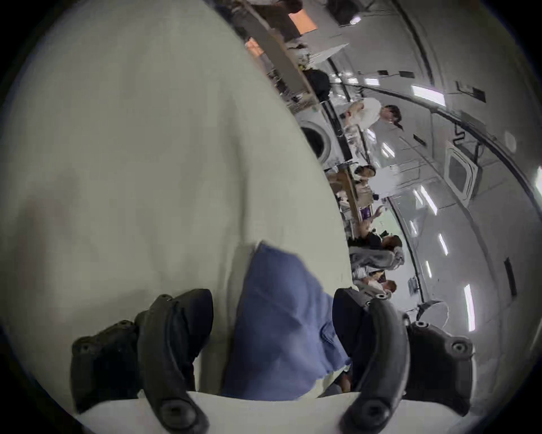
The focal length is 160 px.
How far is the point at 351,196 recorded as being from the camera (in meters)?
1.554

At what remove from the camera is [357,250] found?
4.684ft

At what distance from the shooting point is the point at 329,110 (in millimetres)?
1003

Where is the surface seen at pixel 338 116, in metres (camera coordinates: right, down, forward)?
(0.521, -0.789, 1.029)

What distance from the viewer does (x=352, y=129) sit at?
1210mm

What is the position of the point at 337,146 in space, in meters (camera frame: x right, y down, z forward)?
(0.570, -0.609, 1.220)

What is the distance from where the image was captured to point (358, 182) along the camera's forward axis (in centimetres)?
192.1

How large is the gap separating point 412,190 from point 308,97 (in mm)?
7540

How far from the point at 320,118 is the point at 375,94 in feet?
24.880

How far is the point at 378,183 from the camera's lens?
5651 millimetres

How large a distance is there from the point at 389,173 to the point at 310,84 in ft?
21.470

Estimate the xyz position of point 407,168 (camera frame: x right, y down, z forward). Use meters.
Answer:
(5.673, -2.044, 4.941)

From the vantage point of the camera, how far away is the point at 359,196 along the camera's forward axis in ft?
5.385

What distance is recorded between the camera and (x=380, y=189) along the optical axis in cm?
577.7

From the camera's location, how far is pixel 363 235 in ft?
4.753

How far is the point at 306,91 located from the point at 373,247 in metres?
1.467
